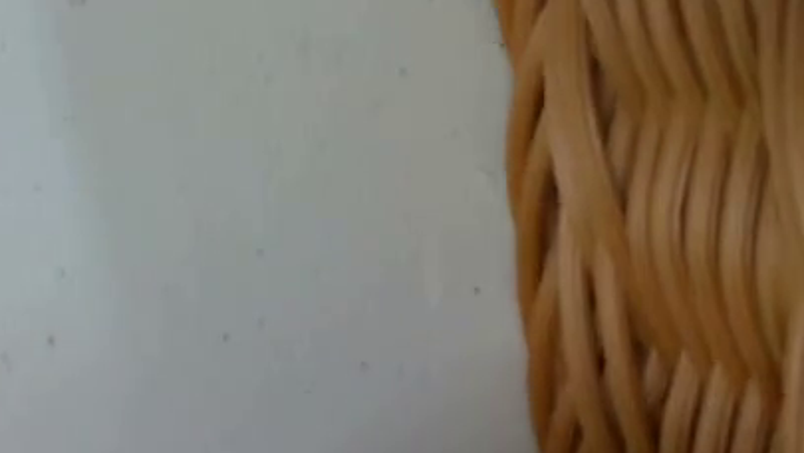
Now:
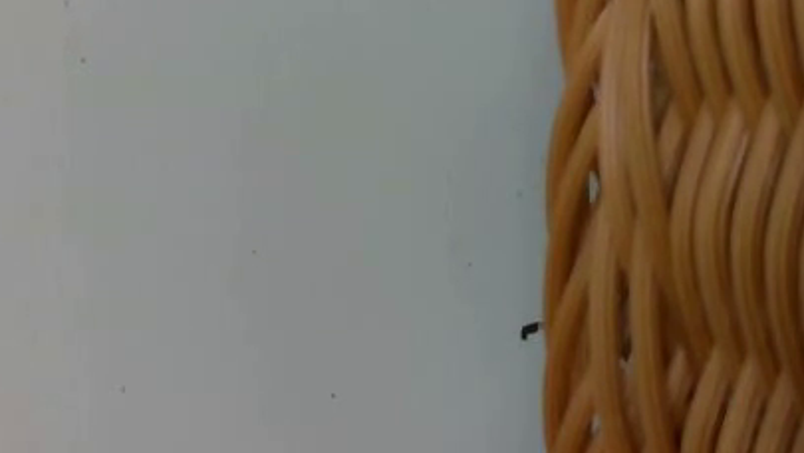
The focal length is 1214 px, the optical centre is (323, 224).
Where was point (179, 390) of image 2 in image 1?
out of view
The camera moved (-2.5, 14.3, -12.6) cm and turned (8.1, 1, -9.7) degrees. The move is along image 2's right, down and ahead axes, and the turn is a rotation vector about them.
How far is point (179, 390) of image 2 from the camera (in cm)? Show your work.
In image 1: out of view, so can't triangulate
Depth by eye ≈ 23.7 cm
